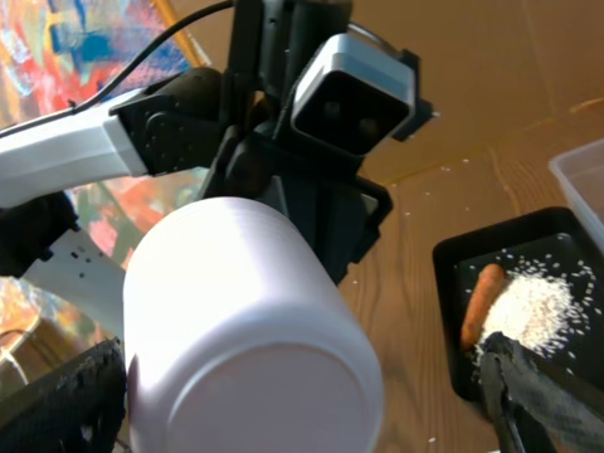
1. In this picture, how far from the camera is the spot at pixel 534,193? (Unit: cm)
It's 65.8 cm away.
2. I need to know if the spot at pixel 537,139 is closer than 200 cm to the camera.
Yes
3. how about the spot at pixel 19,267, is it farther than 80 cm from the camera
No
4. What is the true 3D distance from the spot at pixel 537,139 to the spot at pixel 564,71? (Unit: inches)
Looks like 5.1 in.
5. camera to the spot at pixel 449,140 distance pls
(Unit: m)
0.853 m.
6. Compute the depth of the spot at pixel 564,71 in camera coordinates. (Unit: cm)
The spot at pixel 564,71 sits about 75.2 cm away.
